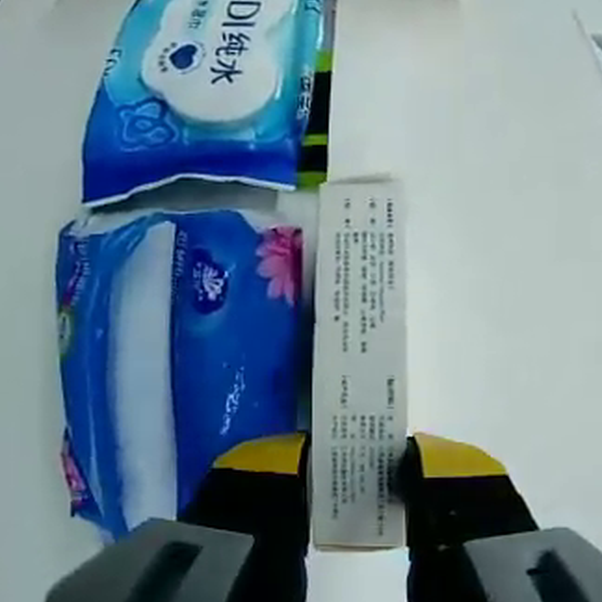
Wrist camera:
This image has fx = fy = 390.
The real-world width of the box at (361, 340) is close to 27 mm.
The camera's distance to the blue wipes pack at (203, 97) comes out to 159 mm.
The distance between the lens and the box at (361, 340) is 116 mm.
